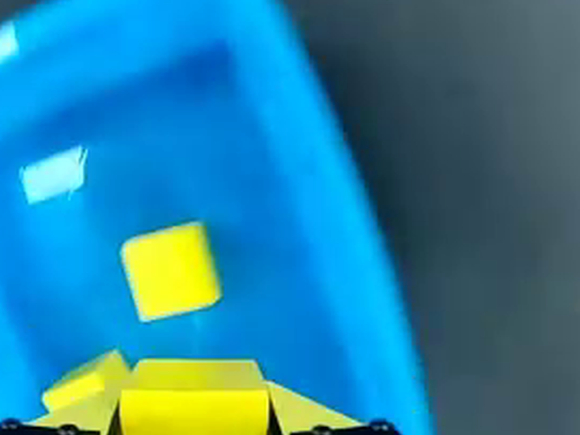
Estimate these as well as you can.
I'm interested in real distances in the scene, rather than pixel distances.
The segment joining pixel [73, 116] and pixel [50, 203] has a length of 4.2cm.
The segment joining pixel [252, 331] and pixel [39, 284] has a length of 10.3cm.
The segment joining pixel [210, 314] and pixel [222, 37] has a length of 12.3cm.
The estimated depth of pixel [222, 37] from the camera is 18.5cm.
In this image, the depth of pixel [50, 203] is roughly 18.5cm.
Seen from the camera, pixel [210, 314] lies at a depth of 19.4cm.
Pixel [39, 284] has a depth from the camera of 18.5cm.
